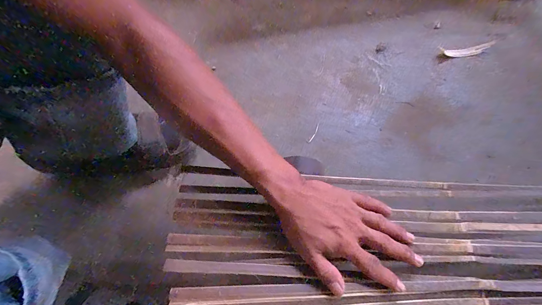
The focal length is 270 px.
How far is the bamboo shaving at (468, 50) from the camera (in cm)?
54.0
